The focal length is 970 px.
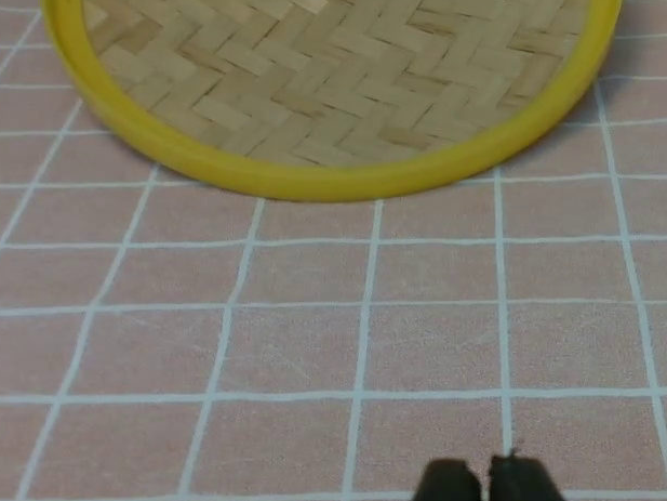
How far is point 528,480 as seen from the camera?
4.11 inches

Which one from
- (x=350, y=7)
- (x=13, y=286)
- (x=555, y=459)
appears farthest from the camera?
(x=350, y=7)

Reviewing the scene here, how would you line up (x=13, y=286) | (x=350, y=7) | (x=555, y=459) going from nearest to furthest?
(x=555, y=459), (x=13, y=286), (x=350, y=7)

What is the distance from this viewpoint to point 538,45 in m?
0.424

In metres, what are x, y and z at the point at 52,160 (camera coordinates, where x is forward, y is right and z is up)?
(0.415, -0.112, 0.036)

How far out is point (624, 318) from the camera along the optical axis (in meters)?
0.321

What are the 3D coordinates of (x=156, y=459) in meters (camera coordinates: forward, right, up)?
(0.293, -0.051, -0.061)

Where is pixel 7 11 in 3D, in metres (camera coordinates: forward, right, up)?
(0.518, -0.160, 0.118)

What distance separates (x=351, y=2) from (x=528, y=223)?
0.148m

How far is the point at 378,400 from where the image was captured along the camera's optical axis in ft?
0.990

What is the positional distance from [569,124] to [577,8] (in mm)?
57

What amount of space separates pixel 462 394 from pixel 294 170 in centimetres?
12.6

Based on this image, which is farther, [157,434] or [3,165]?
[3,165]

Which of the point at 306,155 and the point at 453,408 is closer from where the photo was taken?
the point at 453,408

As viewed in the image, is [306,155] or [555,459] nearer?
[555,459]

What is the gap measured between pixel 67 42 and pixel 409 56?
14.1 cm

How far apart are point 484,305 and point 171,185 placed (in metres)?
0.139

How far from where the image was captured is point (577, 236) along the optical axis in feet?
1.168

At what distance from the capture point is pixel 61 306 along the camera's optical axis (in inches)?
13.68

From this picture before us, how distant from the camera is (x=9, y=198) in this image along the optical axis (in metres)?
0.397

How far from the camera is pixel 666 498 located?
10.42 inches

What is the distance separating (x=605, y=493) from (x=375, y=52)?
234 mm

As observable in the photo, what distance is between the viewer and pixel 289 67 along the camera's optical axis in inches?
16.92
